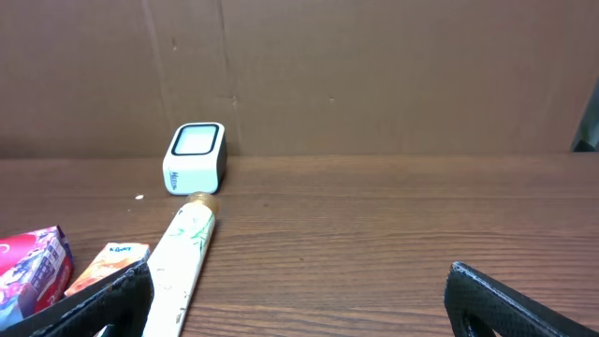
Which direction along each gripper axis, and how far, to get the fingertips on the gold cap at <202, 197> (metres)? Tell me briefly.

It's 0.13 m left, 0.14 m down and 0.29 m forward.

